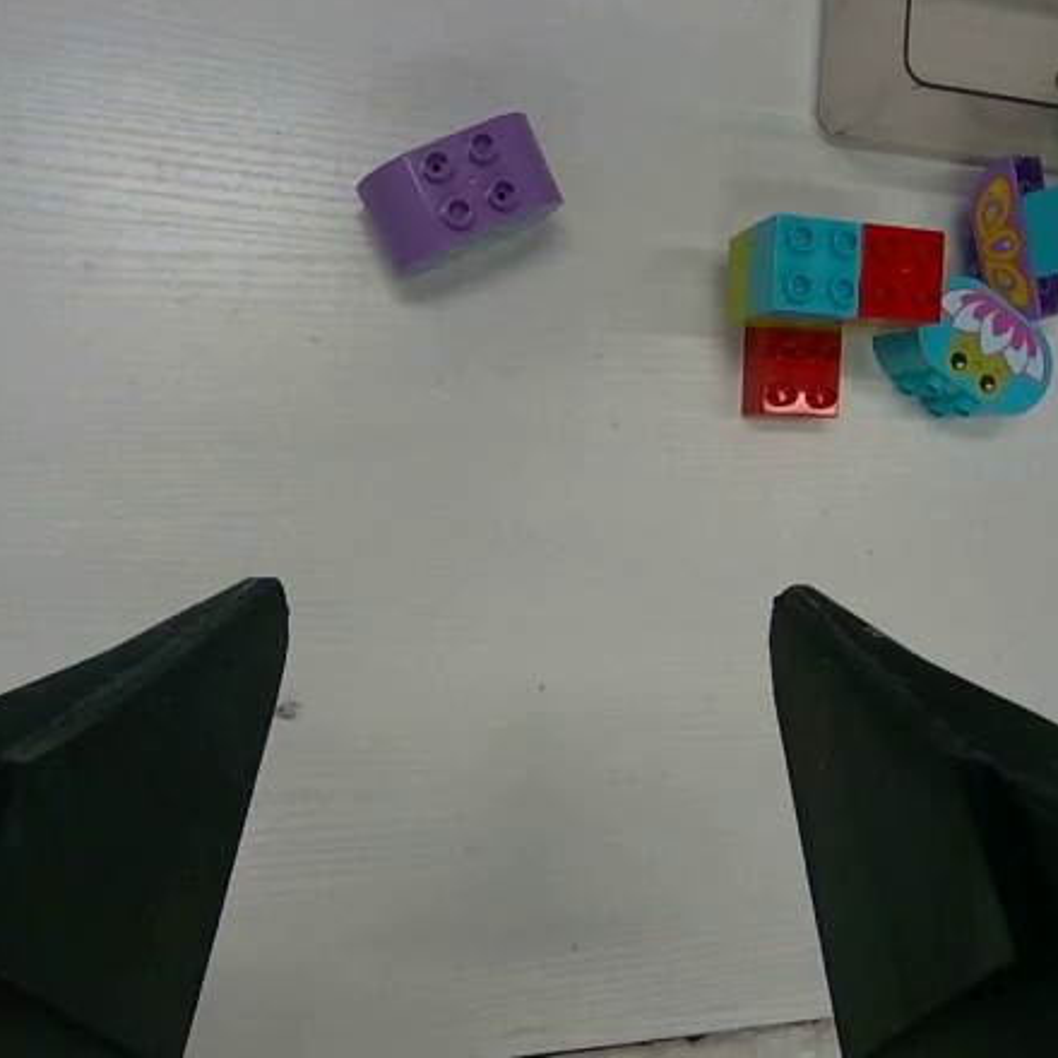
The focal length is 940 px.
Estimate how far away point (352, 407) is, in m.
0.332
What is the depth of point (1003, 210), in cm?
35.4
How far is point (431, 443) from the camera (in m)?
0.339
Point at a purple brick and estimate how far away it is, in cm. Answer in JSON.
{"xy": [472, 186], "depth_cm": 29.8}
